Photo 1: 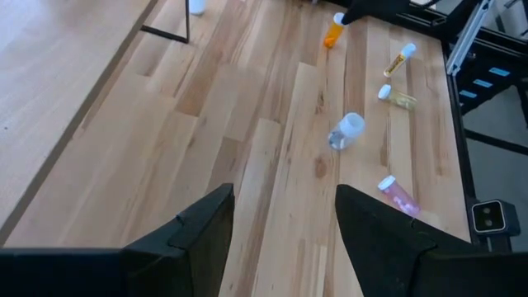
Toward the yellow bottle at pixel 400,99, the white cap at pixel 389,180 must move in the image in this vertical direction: up.
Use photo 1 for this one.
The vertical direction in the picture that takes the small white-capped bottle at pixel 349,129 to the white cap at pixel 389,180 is down.
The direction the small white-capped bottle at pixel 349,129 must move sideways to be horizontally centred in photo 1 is left.
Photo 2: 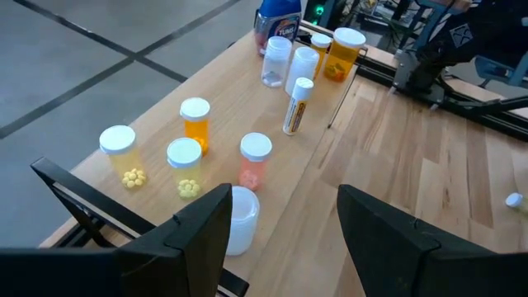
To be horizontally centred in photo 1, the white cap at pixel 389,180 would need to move left.
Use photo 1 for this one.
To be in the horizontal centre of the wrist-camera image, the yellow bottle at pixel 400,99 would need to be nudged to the left.
